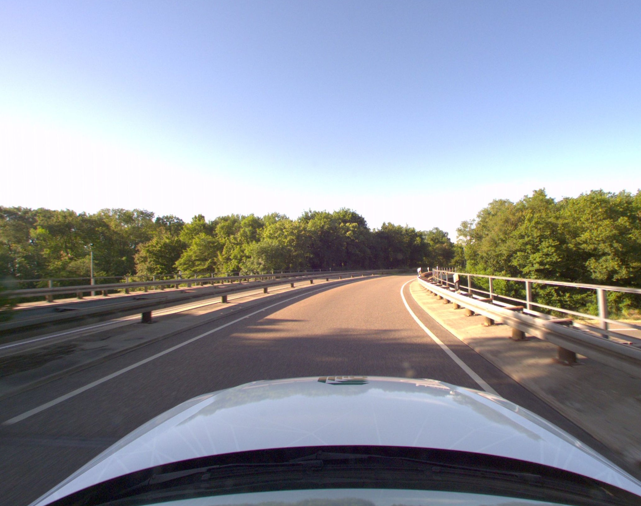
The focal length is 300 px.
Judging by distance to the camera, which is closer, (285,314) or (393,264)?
(285,314)

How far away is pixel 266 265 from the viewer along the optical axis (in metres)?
38.9

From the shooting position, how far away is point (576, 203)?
38795mm

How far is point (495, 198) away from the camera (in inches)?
2123

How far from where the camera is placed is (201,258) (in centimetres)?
5204

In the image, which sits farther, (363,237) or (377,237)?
(377,237)

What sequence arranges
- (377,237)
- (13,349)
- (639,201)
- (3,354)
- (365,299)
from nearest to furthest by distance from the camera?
(3,354), (13,349), (365,299), (639,201), (377,237)

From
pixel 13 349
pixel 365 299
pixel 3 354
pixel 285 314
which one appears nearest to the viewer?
pixel 3 354

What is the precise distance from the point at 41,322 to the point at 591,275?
5061 centimetres

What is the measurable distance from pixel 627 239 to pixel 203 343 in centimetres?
4953

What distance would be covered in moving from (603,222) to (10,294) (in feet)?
166

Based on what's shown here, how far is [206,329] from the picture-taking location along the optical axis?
24.0 feet

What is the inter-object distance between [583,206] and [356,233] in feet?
116

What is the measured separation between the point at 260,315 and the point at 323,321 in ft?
6.81

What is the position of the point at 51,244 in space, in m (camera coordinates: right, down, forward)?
(-67.12, -2.00, 80.56)

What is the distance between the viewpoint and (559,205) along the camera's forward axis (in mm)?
50277

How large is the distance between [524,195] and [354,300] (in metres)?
60.6

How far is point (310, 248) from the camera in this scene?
4944 cm

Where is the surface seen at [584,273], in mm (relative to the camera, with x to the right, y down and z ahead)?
(35875, 2753, 39116)

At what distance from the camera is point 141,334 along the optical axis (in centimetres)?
649

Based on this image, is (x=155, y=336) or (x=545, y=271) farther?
(x=545, y=271)

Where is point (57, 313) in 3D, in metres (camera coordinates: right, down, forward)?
(-4.81, 1.10, 5.86)

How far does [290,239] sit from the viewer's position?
43876 mm
